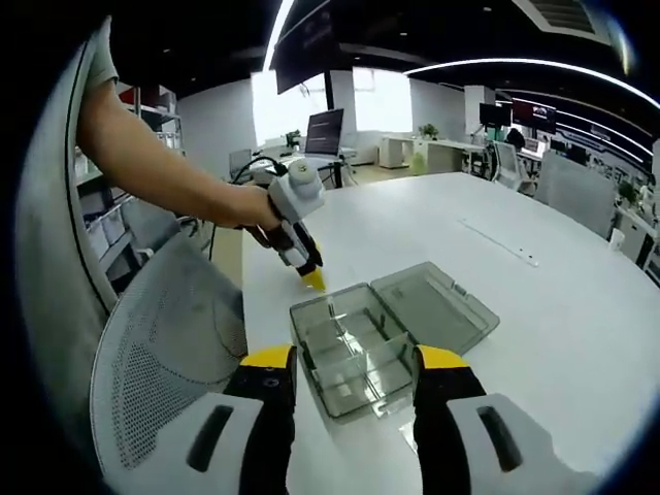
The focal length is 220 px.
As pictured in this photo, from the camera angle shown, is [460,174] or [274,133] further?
[274,133]

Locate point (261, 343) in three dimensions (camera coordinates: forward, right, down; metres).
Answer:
(0.278, -0.126, 0.135)

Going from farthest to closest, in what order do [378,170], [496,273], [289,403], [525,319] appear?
1. [378,170]
2. [496,273]
3. [525,319]
4. [289,403]

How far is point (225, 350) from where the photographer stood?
0.859 ft

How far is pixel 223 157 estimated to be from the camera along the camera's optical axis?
3.362 meters

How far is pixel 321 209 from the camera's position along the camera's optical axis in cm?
70.0

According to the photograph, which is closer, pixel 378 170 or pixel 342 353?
pixel 342 353

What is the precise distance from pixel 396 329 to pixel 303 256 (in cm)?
16.2

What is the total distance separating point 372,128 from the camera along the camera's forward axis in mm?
4253

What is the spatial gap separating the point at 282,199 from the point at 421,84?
19.218 feet

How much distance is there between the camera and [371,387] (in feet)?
0.714

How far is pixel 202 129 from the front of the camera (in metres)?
2.932

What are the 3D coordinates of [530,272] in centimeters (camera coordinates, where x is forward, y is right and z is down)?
(34.8, 39.7, 4.7)

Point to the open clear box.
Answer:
(387, 330)

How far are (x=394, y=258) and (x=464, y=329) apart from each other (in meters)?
0.223

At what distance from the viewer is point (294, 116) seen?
3.482 meters

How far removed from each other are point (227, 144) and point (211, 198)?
417.4 centimetres

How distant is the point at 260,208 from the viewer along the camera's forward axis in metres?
0.273
